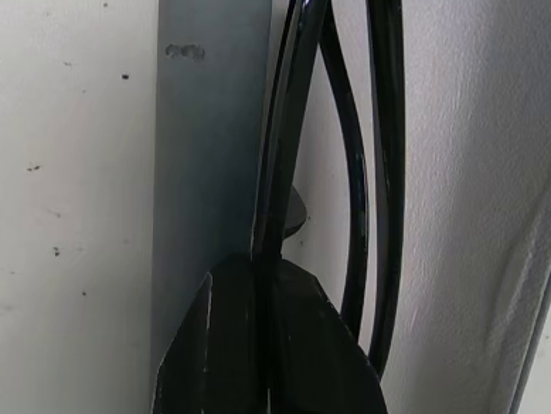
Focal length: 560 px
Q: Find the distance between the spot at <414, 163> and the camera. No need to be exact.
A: 17 centimeters.
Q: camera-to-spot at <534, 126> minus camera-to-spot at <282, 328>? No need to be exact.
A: Close to 4 centimeters.
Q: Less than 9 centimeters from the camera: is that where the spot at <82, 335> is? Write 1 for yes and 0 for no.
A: 0
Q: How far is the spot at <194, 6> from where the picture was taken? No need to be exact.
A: Estimated at 12 centimeters.
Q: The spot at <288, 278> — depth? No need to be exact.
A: Roughly 11 centimeters.
